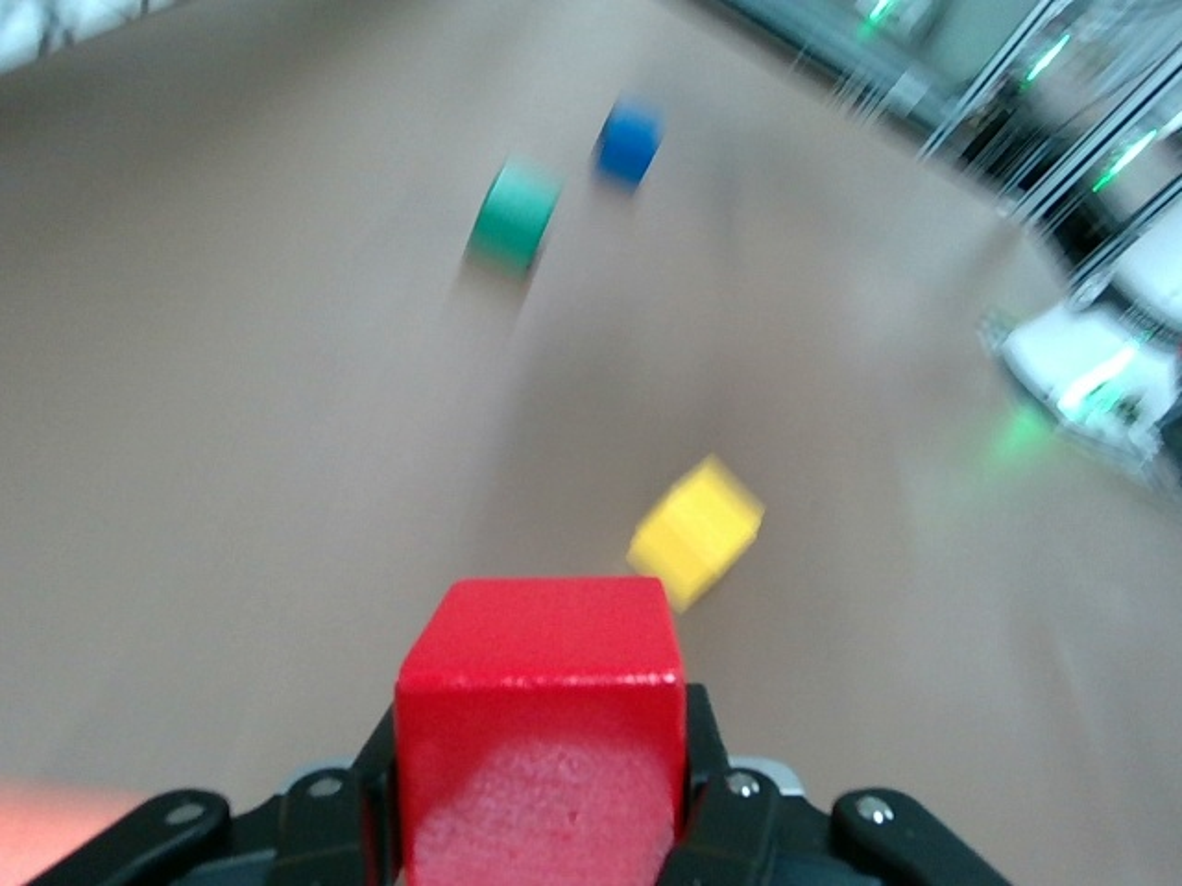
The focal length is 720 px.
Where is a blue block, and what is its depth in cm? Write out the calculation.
Pixel: (630, 139)
Edge pixels: (611, 176), (645, 109)
Size in pixels = sqrt((645 - 611)^2 + (176 - 109)^2) = 75 px
Real size ≈ 7.3 cm
Depth = focal length * real size / size in pixels = 720 * 7.3 / 75 = 70.1 cm
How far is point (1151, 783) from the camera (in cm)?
50.8
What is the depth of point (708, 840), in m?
0.096
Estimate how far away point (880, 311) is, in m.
0.833
